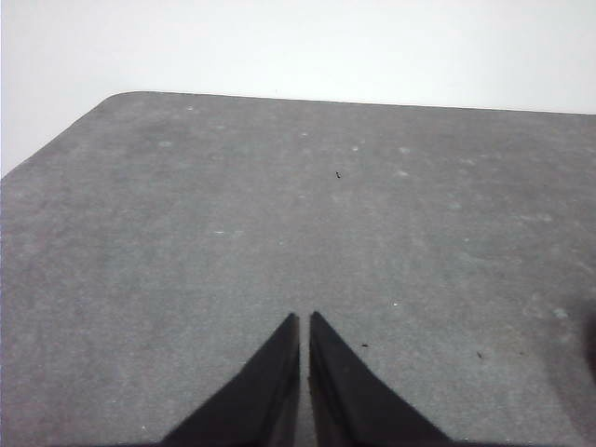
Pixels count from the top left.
### Determine the distance from the spot at (546, 207) to the spot at (24, 57). In mm, please. Digits only.
756

### Say the depth of the spot at (251, 391). In mm, please. Digits only.
81

### Range to the spot at (558, 188) (mm)? Digits only.
479

